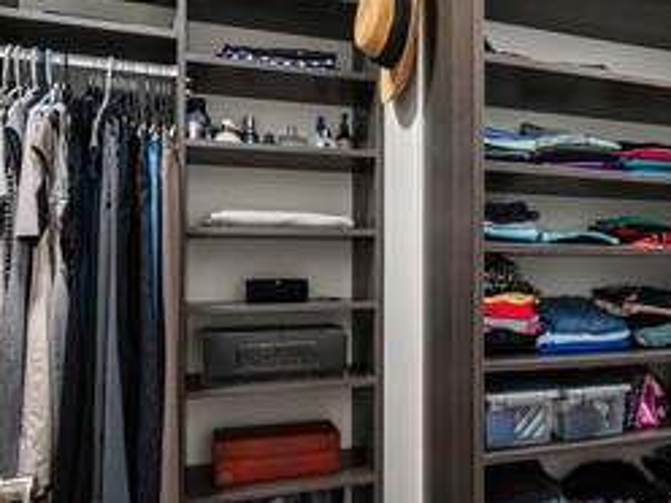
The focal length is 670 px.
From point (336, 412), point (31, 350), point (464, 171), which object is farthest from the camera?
point (336, 412)

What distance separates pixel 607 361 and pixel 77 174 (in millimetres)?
1566

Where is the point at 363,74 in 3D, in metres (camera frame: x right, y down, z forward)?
(0.12, -0.57, 2.22)

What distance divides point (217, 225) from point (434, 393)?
34.1 inches

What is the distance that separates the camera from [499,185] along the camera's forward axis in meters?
1.88

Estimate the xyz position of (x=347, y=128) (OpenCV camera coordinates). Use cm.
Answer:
(8, -43, 243)

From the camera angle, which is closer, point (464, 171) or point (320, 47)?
point (464, 171)

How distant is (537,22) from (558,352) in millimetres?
1060

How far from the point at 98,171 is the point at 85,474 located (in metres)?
0.85

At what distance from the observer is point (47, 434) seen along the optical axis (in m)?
2.06

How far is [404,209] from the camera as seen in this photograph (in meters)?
2.00

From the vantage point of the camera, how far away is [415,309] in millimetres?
1903

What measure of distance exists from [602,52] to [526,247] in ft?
3.19

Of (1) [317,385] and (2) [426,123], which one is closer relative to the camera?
(2) [426,123]

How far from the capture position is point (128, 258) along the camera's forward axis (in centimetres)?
217

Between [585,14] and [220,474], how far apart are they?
179cm

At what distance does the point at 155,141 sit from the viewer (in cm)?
222

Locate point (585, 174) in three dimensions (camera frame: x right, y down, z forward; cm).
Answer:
(64, -20, 158)

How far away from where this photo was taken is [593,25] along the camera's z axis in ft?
6.51

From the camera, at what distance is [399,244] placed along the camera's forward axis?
6.74 feet

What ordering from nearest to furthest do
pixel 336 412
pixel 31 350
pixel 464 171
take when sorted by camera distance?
pixel 464 171 < pixel 31 350 < pixel 336 412

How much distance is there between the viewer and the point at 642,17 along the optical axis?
6.08ft

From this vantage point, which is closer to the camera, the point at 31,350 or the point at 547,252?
the point at 547,252
